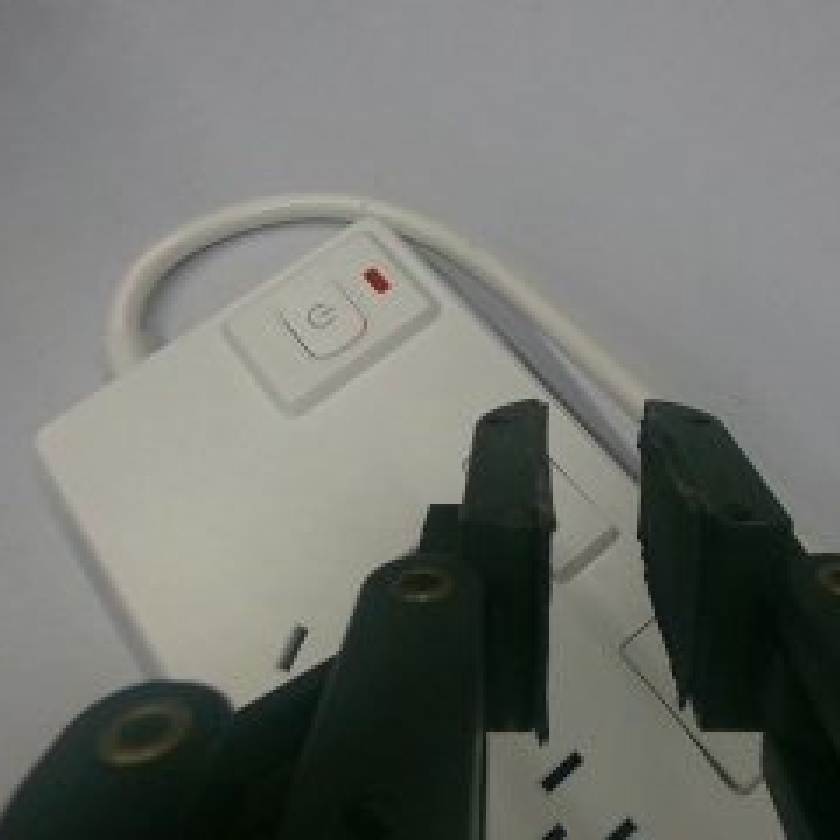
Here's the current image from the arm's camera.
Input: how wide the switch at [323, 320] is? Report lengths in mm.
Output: To grasp the switch at [323, 320], the gripper must open about 12 millimeters.
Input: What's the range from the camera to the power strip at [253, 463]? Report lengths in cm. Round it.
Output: The range from the camera to the power strip at [253, 463] is 14 centimeters.
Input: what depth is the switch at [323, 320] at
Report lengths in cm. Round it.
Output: In camera coordinates, the switch at [323, 320] has a depth of 15 centimeters.
